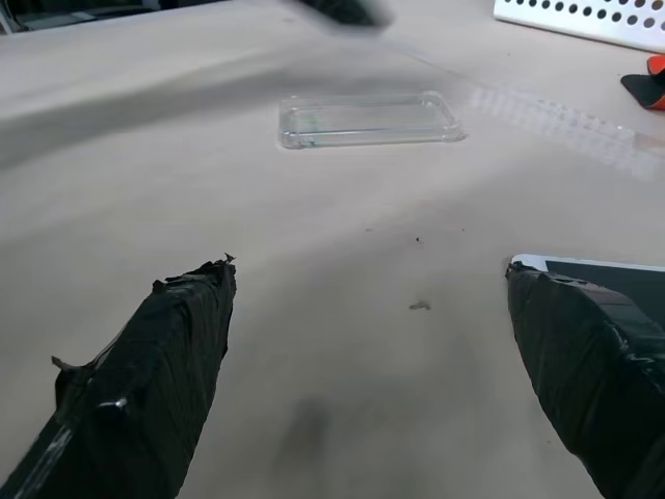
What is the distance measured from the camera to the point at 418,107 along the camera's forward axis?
29.1 centimetres

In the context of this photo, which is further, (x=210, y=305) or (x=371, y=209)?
(x=371, y=209)

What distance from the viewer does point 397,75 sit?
0.337 metres

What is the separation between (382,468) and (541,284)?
0.069m

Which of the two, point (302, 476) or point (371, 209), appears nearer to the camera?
point (302, 476)

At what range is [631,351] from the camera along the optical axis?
0.198ft

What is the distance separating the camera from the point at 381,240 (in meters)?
0.194

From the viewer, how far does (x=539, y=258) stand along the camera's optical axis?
0.177 meters

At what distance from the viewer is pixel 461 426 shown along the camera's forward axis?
4.77 inches

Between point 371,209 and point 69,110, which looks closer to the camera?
point 371,209

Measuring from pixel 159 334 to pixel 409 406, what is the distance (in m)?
0.090

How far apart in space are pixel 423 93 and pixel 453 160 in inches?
3.67

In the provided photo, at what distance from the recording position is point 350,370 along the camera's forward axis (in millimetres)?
140

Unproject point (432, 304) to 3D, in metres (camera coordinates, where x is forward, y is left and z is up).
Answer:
(0.164, -0.042, -0.022)

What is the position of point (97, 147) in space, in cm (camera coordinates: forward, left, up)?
(26.3, 14.9, 6.6)

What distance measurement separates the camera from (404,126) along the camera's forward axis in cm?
27.3

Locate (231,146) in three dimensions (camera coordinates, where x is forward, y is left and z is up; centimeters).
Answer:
(26.1, 6.1, 6.6)

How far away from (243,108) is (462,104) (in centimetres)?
15.9

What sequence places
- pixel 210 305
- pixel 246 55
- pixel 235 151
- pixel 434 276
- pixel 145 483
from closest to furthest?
pixel 145 483
pixel 210 305
pixel 434 276
pixel 235 151
pixel 246 55

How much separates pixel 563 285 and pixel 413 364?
72 mm

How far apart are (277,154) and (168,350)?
0.202 m

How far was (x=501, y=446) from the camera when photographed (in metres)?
0.113

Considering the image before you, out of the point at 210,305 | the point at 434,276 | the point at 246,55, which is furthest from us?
the point at 246,55
